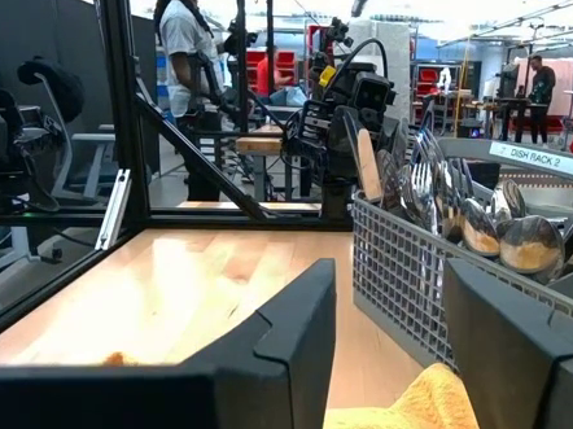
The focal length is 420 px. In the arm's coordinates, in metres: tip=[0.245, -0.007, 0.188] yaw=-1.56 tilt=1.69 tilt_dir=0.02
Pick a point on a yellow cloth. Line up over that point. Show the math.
Yellow cloth: pixel (431, 417)
Spot straight below the gripper: below the picture
Error right in the picture ≈ 0.060 m
Error up in the picture ≈ 0.167 m
Picture right, in the arm's axes = (cos(yaw), sin(yaw)) = (cos(-1.56), sin(-1.56)) = (0.011, -1.000)
Picture up, in the arm's axes = (-sin(yaw), cos(yaw)) = (1.000, 0.011)
Move = error right · picture right + error up · picture up = 0.060 · (0.011, -1.000) + 0.167 · (1.000, 0.011) = (0.168, -0.058) m
Target = tip + move = (0.245, -0.007) + (0.168, -0.058) = (0.413, -0.065) m
Length of the move = √(0.168² + (-0.058)²) = 0.178 m
Lined up before moving (within 0.02 m)? 0.178 ≥ 0.02, so no
